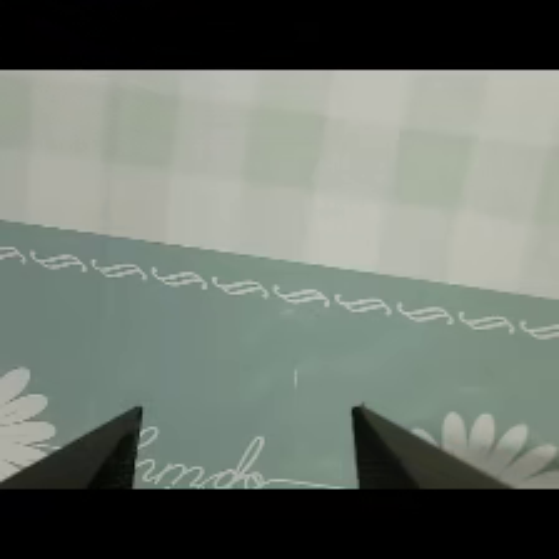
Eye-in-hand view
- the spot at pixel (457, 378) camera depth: 13.1in
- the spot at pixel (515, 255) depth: 12.5in
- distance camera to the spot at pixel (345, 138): 12.1in
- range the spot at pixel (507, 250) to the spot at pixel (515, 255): 0.2in
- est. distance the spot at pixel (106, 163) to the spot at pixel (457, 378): 9.2in
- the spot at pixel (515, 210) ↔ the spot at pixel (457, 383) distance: 4.0in
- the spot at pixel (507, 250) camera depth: 12.4in
